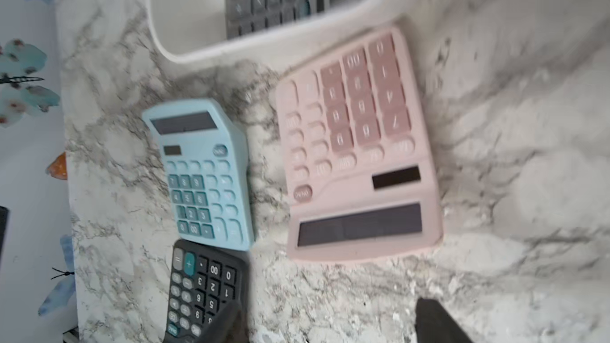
### Please say if the light blue calculator at (202,143) is on the left or right of the tool.
a) right
b) left
b)

### Would the gripper have to move left or right to meet the black calculator at (208,273)?
a) right
b) left
b)

### So how far away from us is the black calculator at (208,273) in this picture?
a) 1645 mm
b) 324 mm
c) 957 mm
d) 557 mm
b)

